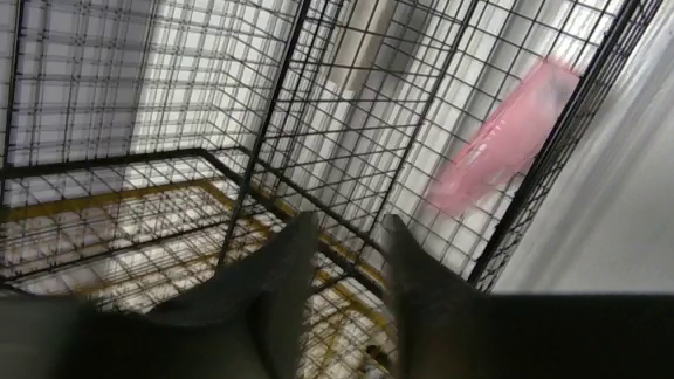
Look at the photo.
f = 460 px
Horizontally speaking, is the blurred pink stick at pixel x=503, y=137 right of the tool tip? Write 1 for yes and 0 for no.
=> 1
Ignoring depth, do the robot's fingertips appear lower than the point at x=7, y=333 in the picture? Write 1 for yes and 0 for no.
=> 0
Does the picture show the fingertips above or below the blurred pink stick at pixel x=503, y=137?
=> below
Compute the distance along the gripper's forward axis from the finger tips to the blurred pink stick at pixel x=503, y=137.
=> 96 millimeters
